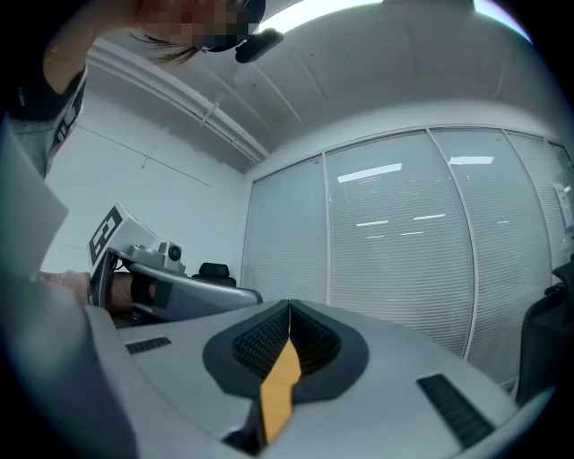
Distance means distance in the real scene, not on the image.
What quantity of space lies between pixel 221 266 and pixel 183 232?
59.3cm

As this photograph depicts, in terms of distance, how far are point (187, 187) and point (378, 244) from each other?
2.042m

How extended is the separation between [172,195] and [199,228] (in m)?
0.493

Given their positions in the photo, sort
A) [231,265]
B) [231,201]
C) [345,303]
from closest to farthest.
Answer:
1. [345,303]
2. [231,265]
3. [231,201]

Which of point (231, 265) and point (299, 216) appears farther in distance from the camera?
point (231, 265)

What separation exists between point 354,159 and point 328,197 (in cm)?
46.6

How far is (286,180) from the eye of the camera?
1524mm

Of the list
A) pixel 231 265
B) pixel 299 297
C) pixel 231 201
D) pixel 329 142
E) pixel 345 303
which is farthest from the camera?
pixel 231 201

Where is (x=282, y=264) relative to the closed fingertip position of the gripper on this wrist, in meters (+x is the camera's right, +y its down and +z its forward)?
(-0.050, 0.264, 1.167)

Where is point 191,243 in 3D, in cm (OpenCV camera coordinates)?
(-111.9, 13.2, 135.7)

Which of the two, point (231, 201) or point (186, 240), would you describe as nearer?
point (186, 240)

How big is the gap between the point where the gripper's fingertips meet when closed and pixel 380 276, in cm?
98.3

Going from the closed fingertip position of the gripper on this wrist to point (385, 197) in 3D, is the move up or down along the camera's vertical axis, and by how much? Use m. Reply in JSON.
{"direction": "up", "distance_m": 0.319}

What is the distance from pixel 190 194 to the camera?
55.37 inches

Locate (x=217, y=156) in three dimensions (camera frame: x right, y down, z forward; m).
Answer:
(-1.073, -1.135, 1.741)

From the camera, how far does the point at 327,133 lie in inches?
53.13

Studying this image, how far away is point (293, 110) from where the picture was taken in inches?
53.91

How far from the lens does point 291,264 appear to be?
4.032 ft

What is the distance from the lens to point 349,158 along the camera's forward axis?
1.147 metres

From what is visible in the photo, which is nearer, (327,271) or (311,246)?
(327,271)

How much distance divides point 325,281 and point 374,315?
44.1cm

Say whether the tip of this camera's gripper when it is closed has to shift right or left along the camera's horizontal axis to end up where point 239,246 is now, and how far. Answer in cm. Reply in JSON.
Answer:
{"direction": "left", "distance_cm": 64.0}

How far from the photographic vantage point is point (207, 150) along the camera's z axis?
1614 mm

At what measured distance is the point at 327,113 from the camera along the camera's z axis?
1433 mm

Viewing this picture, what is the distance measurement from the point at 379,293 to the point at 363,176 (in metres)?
0.943

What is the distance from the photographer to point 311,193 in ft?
4.236

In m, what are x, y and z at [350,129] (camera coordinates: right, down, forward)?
(0.665, -1.113, 1.189)
